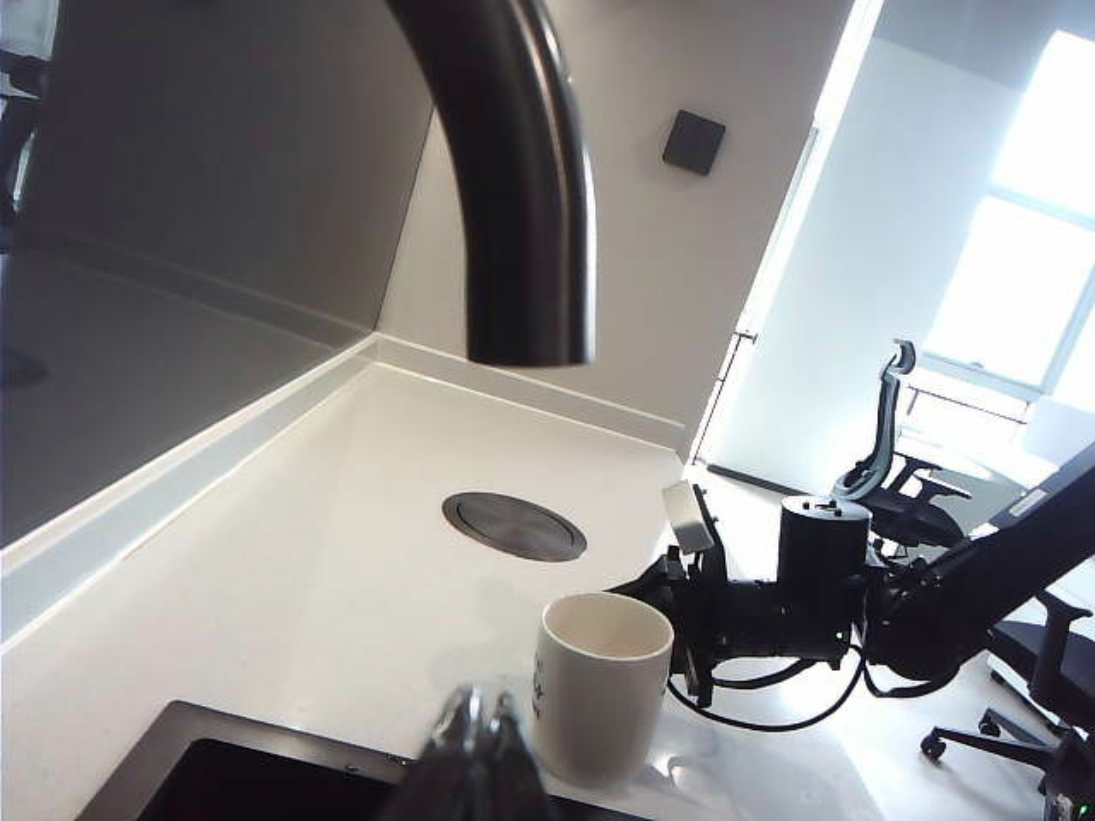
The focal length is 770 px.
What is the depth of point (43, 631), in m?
0.48
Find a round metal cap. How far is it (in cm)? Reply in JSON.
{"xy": [510, 525], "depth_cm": 86.5}
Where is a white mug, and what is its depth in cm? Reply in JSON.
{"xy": [606, 642], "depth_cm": 52.3}
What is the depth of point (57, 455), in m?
0.49
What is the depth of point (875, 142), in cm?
412.7
